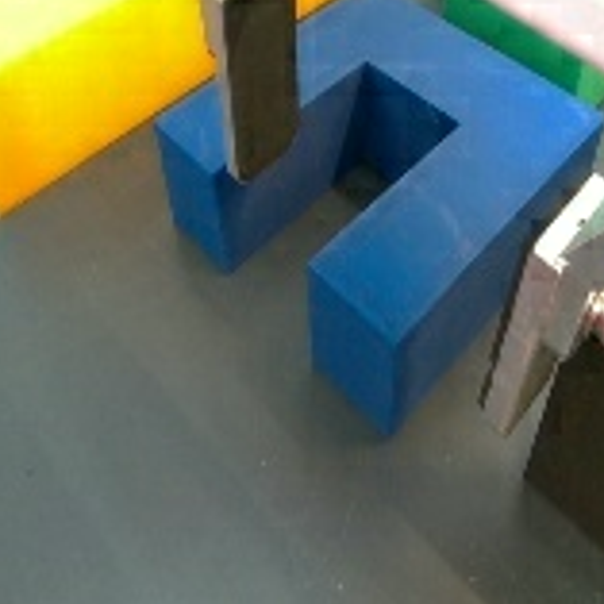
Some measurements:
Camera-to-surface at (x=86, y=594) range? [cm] 14.2
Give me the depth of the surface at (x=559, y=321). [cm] 11.4
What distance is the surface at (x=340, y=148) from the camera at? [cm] 21.6
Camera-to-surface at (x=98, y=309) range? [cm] 19.3
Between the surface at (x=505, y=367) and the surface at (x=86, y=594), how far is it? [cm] 10.6
